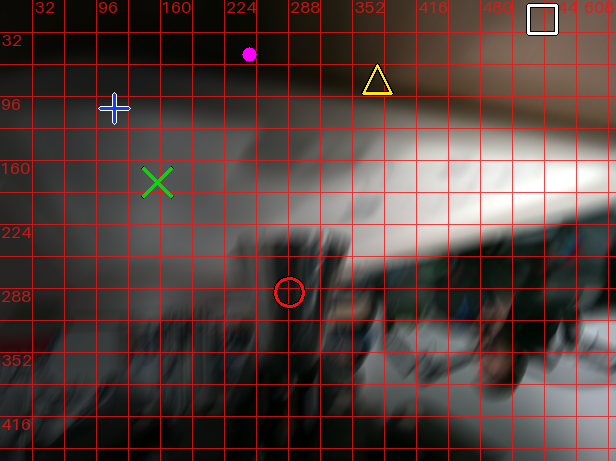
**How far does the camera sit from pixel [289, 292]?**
About 13.1 cm.

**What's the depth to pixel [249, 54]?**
About 8.9 cm.

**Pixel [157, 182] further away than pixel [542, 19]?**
Yes.

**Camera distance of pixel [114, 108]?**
About 8.7 cm.

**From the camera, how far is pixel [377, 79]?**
About 10.2 cm.

